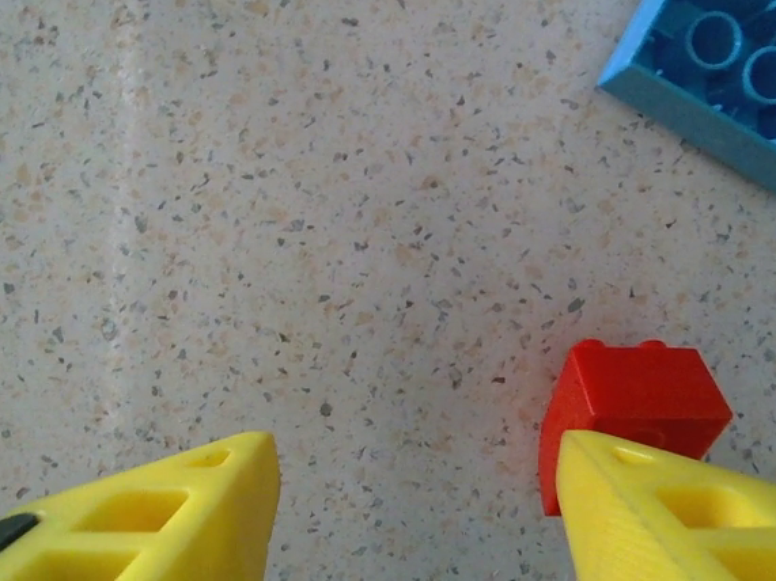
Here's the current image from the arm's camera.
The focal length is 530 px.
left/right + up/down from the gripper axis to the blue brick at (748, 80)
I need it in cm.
Aligning the claw with the blue brick at (748, 80) in the gripper's frame takes 8cm to the right and 6cm up.

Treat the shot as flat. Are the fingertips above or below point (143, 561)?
In the shot, the fingertips are above point (143, 561).

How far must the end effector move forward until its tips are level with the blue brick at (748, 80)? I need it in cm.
The axial distance from the jaws to the blue brick at (748, 80) is 6cm.

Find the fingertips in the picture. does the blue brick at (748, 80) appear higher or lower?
In the picture, the blue brick at (748, 80) appears higher than the fingertips.

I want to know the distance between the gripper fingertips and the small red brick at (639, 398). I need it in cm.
Right now, the small red brick at (639, 398) is 6cm from the gripper tips.

